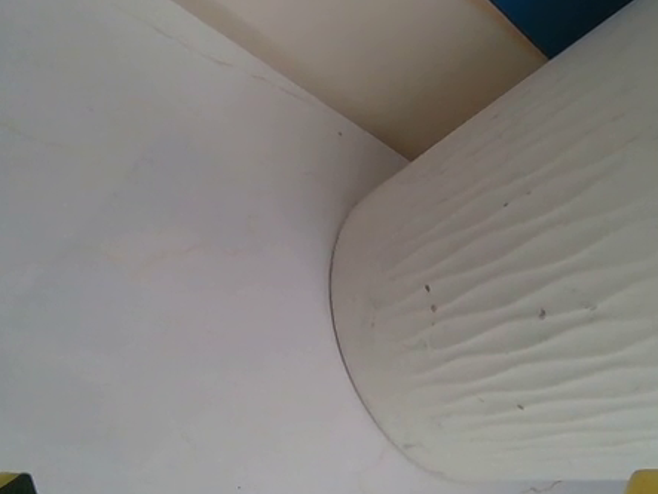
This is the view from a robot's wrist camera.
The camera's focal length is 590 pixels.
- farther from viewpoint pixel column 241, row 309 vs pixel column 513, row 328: pixel column 241, row 309
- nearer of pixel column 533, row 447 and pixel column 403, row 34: pixel column 533, row 447
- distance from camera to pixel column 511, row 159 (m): 0.283
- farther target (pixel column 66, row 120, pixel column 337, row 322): pixel column 337, row 322
